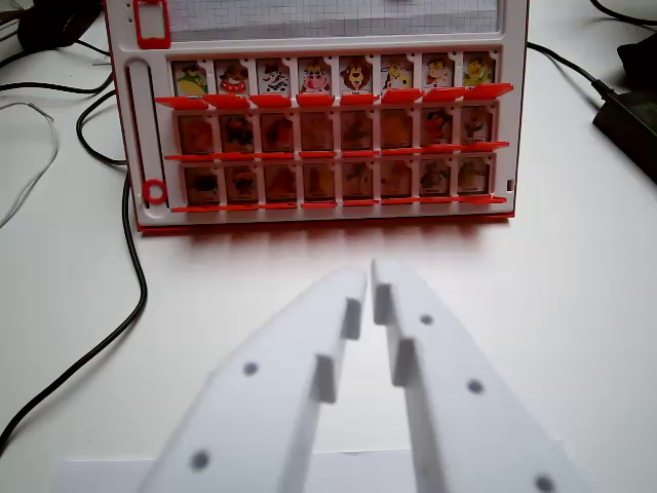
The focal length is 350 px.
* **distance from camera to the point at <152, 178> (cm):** 28
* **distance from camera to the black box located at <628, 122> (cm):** 33
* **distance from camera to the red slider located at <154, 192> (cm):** 28
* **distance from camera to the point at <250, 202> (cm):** 29
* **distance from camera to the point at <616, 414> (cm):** 21
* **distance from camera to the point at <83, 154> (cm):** 35
